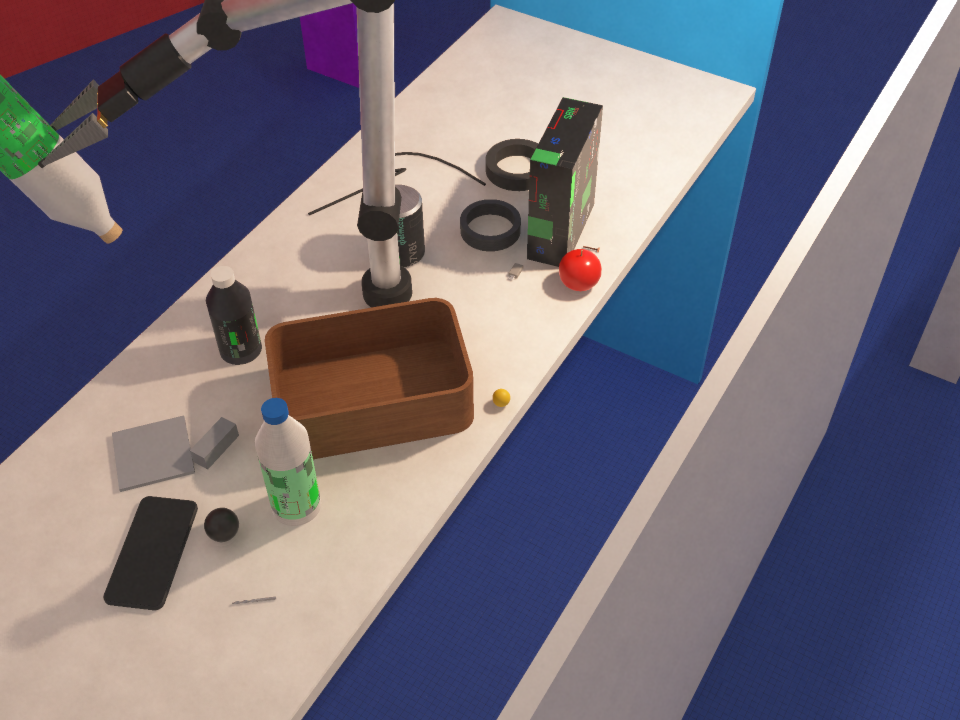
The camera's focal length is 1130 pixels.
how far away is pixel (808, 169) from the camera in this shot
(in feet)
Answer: 10.4 ft
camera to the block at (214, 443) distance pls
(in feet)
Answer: 4.9 ft
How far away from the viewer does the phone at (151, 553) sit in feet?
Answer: 4.6 ft
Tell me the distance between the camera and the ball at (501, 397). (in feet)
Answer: 5.0 ft
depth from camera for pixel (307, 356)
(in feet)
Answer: 5.2 ft
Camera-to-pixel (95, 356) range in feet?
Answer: 8.9 ft
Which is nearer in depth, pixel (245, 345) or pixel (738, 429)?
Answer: Pixel (738, 429)
